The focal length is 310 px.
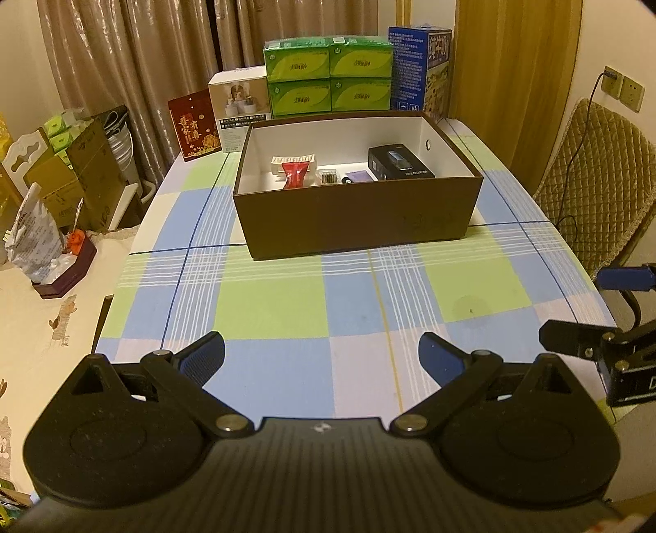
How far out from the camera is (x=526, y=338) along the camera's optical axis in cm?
33.9

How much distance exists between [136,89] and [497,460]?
6.045ft

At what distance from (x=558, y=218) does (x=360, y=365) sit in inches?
38.94

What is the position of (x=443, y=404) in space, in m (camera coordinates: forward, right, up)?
(0.066, 0.030, -0.035)

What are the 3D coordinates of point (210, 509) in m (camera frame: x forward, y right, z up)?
(0.035, -0.018, -0.040)

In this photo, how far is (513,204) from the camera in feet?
1.765

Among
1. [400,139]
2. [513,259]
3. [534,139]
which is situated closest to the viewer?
[513,259]

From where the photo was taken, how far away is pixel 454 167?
474mm

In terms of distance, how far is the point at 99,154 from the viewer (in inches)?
42.24

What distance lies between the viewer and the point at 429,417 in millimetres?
61

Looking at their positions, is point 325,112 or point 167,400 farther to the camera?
point 325,112

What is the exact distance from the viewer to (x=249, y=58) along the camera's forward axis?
122.5cm

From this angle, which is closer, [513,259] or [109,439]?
[109,439]

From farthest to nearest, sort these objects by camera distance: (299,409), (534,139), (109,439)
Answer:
(534,139) > (299,409) > (109,439)

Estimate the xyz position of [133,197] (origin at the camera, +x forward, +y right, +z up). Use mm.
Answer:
(1314, -958, 323)

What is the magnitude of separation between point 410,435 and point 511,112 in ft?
3.637

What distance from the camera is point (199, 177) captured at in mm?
648

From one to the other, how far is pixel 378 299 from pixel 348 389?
0.441 ft

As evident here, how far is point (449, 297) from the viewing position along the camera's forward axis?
1.318ft

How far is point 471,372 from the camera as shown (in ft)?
0.258

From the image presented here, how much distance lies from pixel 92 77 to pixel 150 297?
149.5cm

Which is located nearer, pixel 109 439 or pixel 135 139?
pixel 109 439

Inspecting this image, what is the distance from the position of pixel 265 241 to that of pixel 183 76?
1.456 meters
